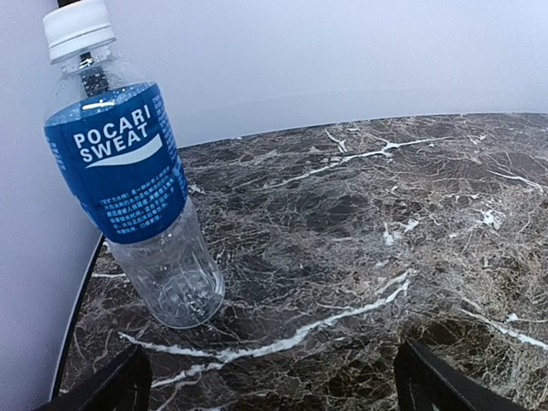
In the eye-in-hand camera, how far vertically is the white cap seen at 77,26 from the gripper's approach line? Report lengths in cm. up by 11.9 cm
Looking at the image, does the blue-labelled bottle seen at 109,134 sit to the right of the end effector? Reply YES or NO. NO
For the blue-labelled bottle seen at 109,134, give the up-or-down offset from the gripper's boresight in the wrist image. Report lengths in cm. up by 7.1 cm
Sideways adjustment for the white cap seen at 77,26? Report lengths in cm. left by 8.1 cm
would 2 cm of forward travel leave the gripper short of the white cap seen at 77,26
Reply YES or NO. YES
Would the hand remain short of the blue-labelled bottle seen at 109,134 following a 2 cm forward move along its axis? Reply YES or NO. YES
